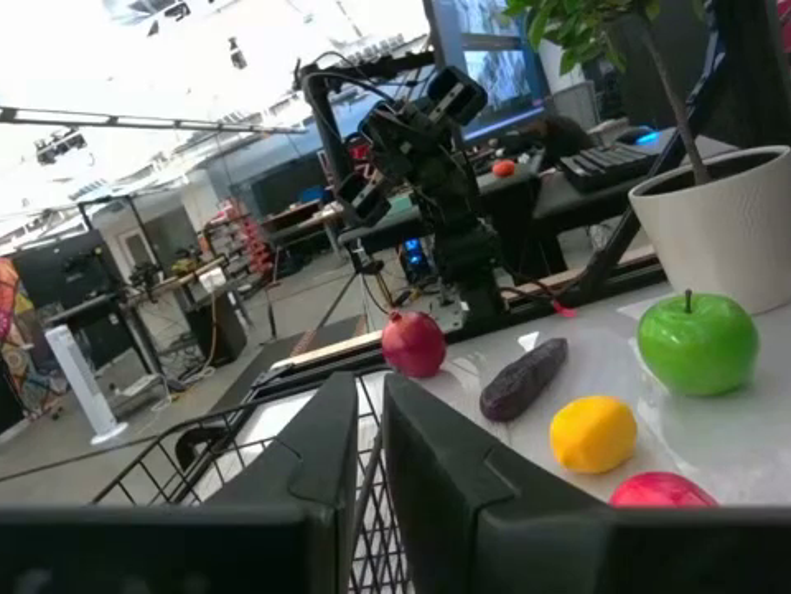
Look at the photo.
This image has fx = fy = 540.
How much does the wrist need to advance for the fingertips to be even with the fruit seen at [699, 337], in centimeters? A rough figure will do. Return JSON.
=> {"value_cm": 21}
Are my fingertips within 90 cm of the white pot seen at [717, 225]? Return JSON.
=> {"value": true}
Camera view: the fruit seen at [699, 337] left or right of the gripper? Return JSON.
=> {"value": "right"}
